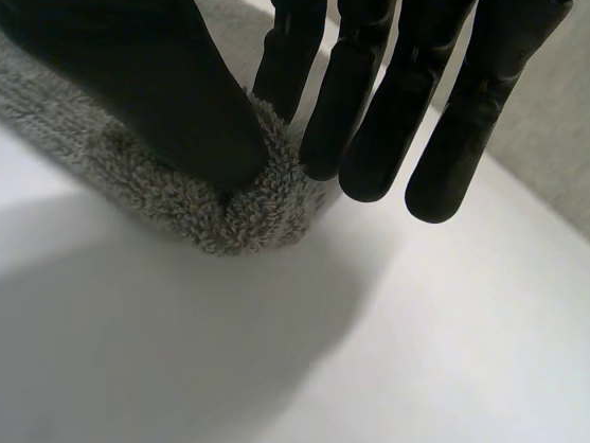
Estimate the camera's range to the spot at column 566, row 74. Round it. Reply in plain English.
I'd estimate 51cm.
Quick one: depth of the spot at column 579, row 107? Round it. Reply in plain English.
It's roughly 51cm from the lens.
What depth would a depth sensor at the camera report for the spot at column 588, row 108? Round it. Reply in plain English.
Its depth is about 51cm.
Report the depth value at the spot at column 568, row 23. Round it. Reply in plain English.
Approximately 50cm.
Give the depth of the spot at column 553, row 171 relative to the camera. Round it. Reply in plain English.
Somewhere near 55cm.
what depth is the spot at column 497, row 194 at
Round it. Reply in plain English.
50cm.
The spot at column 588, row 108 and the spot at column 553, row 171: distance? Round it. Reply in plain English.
Best guess: 9cm.
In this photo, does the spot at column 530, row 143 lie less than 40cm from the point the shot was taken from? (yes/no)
no
